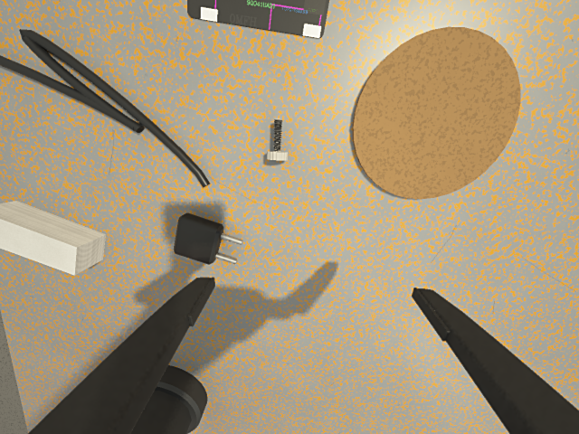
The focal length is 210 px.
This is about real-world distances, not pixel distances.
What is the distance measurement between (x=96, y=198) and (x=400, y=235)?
0.823ft

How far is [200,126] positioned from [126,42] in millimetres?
67

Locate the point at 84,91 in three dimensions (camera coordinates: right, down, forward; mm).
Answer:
(-140, -86, 145)

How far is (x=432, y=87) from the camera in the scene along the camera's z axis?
0.133 m

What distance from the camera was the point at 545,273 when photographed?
17.1cm

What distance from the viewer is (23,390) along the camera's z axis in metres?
0.265

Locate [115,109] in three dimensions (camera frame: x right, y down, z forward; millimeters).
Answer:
(-122, -75, 149)

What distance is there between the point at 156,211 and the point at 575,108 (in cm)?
30.2

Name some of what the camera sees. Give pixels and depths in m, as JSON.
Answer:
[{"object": "bolt", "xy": [277, 153], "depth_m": 0.142}, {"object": "plug", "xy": [201, 240], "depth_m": 0.166}, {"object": "coaster", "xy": [436, 113], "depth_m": 0.137}, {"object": "block", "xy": [49, 238], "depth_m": 0.162}]

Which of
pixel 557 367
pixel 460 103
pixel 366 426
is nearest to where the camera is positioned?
pixel 460 103

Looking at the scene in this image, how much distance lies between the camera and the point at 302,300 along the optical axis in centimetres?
19.5

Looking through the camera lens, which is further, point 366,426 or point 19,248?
point 366,426

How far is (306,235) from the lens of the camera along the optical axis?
17.4 centimetres

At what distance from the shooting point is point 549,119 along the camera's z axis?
0.138 meters

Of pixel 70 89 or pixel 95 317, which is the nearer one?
pixel 70 89

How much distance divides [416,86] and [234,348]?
0.888ft

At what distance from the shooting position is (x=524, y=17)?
0.123 m

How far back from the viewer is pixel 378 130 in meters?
0.143
